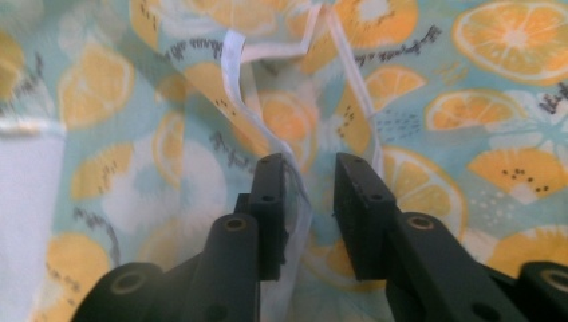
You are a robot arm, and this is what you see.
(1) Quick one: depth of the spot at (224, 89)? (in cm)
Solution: 10.8cm.
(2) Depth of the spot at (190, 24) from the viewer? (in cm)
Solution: 11.9cm.
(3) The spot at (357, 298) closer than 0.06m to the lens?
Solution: No.
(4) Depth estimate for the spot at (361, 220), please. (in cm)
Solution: 7.5cm.
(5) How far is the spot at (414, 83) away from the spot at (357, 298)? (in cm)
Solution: 9.1cm.
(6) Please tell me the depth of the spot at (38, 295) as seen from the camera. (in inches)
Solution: 4.5in.
